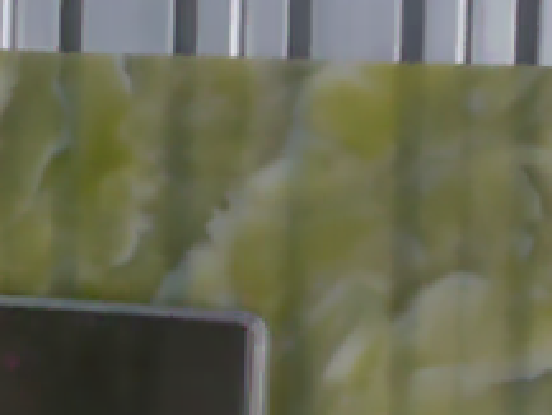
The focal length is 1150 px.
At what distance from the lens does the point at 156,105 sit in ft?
1.343

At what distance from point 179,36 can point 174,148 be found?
4.1 centimetres

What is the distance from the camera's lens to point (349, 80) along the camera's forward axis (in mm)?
406

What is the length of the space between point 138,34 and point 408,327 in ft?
0.462

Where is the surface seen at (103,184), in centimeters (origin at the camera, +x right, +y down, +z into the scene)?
(-6.1, -0.8, 41.1)

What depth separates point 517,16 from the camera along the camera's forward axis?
1.333 ft

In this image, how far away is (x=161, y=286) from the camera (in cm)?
41.0

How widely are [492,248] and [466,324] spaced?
0.092 feet

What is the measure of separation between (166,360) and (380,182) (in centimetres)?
9.8

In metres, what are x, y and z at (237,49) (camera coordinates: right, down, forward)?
(-0.013, -0.056, 0.412)

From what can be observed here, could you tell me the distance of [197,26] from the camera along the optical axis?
0.415 metres

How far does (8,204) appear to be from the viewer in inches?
16.33

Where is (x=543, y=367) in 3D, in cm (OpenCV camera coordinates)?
(9.3, 5.6, 39.4)

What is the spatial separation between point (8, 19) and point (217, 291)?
0.121m

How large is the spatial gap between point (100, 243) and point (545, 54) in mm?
171

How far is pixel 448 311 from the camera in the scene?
1.305 feet

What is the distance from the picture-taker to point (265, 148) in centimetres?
40.6

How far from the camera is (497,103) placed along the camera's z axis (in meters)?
0.400
